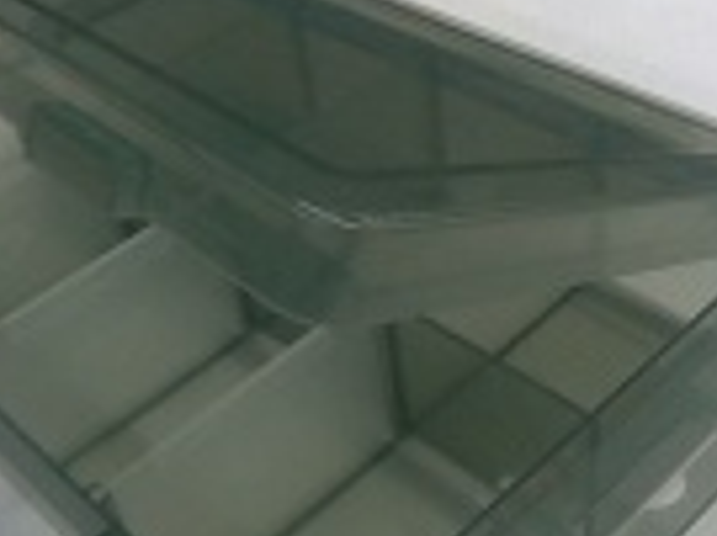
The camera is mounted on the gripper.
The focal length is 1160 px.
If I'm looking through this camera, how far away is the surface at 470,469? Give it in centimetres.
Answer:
Looks like 22.0 cm.
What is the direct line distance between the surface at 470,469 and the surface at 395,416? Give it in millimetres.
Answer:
I get 18 mm.
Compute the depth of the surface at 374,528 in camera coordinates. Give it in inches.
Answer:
About 8.6 in from the camera.
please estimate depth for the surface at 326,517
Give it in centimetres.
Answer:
I'd estimate 22.1 cm.
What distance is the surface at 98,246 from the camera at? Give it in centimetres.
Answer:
Approximately 28.3 cm.
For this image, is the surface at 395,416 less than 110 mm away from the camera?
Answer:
no
